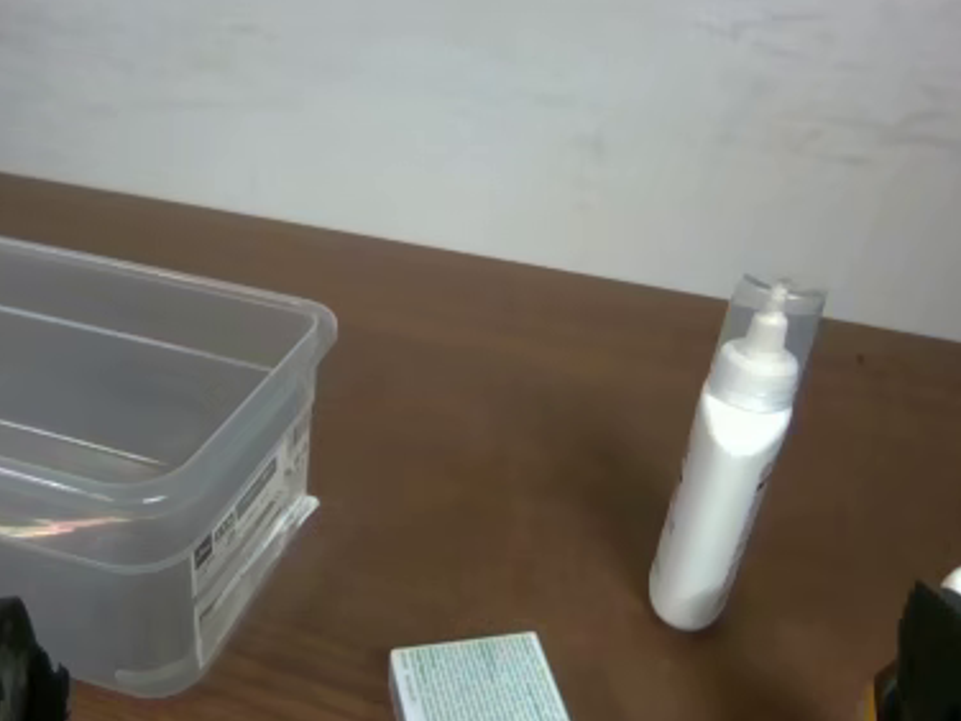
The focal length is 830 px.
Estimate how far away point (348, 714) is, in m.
0.279
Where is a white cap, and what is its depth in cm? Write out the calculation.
Location: (755, 372)
Edge pixels: (745, 406), (784, 288)
Apparent span = √((784 - 745)² + (406 - 288)²) = 124 px
Actual span ≈ 4.1 cm
Distance = focal length × actual span / apparent span = 830 × 4.1 / 124 = 27.4 cm
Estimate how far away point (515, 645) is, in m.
0.277
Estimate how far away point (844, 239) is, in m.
0.562
